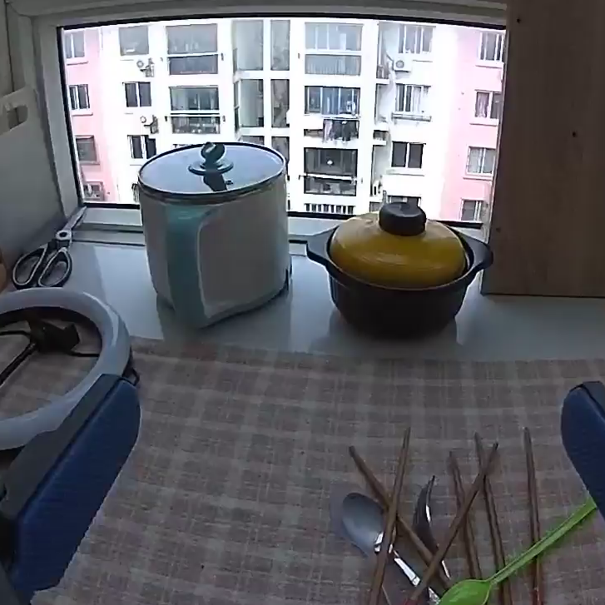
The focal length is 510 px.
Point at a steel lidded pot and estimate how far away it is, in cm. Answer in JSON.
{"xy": [215, 228], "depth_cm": 49.1}
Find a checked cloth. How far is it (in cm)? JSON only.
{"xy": [244, 461], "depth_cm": 38.6}
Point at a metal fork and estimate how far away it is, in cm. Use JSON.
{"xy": [427, 515], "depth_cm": 33.7}
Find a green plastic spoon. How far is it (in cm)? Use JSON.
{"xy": [477, 594], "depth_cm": 26.0}
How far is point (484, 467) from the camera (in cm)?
37.7
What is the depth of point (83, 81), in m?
0.659
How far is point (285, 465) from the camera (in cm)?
38.4
